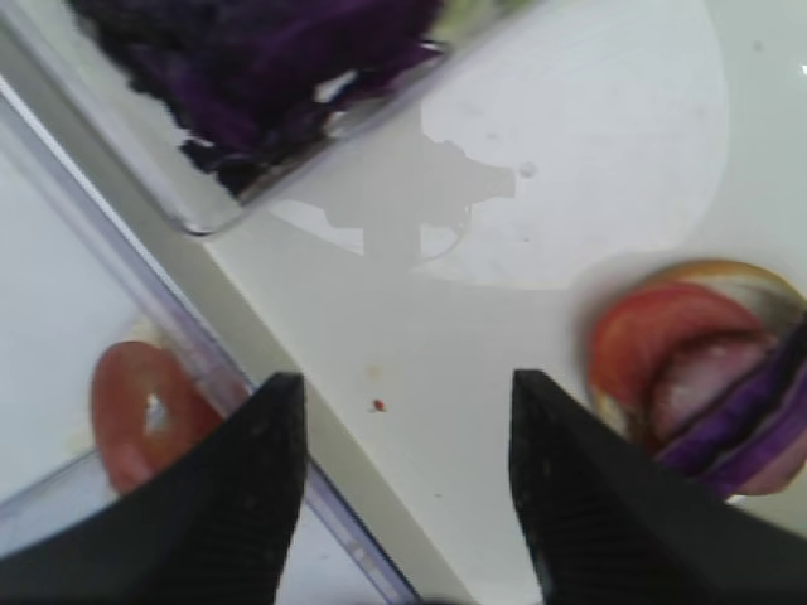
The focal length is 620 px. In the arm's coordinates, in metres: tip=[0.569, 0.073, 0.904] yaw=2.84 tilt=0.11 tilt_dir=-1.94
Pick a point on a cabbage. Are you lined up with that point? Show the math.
Cabbage: at (240, 68)
Going straight down, the gripper lands at: (402, 267)
Gap right in the picture ~ -0.047 m
Gap up in the picture ~ 0.069 m
Picture right, in the arm's axes = (cos(yaw), sin(yaw)) = (cos(2.84), sin(2.84)) = (-0.955, 0.297)
Picture up, in the arm's axes = (-sin(yaw), cos(yaw)) = (-0.297, -0.955)
Move = gap right * picture right + gap up * picture up = -0.047 * (-0.955, 0.297) + 0.069 * (-0.297, -0.955) = (0.024, -0.080) m
Goal = tip + move = (0.569, 0.073) + (0.024, -0.080) = (0.593, -0.007) m
Distance to move = sqrt(0.024**2 + (-0.080)**2) = 0.084 m
Lined up (within 0.02 m)? 0.084 >= 0.02, so no
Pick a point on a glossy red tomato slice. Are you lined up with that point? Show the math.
Glossy red tomato slice: at (153, 415)
Going straight down, the gripper lands at: (402, 267)
Gap right in the picture ~ -0.084 m
Gap up in the picture ~ -0.040 m
Picture right, in the arm's axes = (cos(yaw), sin(yaw)) = (cos(2.84), sin(2.84)) = (-0.955, 0.297)
Picture up, in the arm's axes = (-sin(yaw), cos(yaw)) = (-0.297, -0.955)
Move = gap right * picture right + gap up * picture up = -0.084 * (-0.955, 0.297) + (-0.040) * (-0.297, -0.955) = (0.092, 0.013) m
Goal = tip + move = (0.569, 0.073) + (0.092, 0.013) = (0.661, 0.086) m
Distance to move = sqrt(0.092**2 + 0.013**2) = 0.093 m
Lined up (within 0.02 m)? 0.093 >= 0.02, so no
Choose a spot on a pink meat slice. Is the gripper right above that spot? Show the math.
Pink meat slice: at (701, 371)
Going straight down, the gripper lands at: (402, 267)
Gap right in the picture ~ 0.103 m
Gap up in the picture ~ -0.030 m
Picture right, in the arm's axes = (cos(yaw), sin(yaw)) = (cos(2.84), sin(2.84)) = (-0.955, 0.297)
Picture up, in the arm's axes = (-sin(yaw), cos(yaw)) = (-0.297, -0.955)
Move = gap right * picture right + gap up * picture up = 0.103 * (-0.955, 0.297) + (-0.030) * (-0.297, -0.955) = (-0.089, 0.059) m
Goal = tip + move = (0.569, 0.073) + (-0.089, 0.059) = (0.480, 0.132) m
Distance to move = sqrt((-0.089)**2 + 0.059**2) = 0.107 m
Lined up (within 0.02 m)? 0.107 >= 0.02, so no
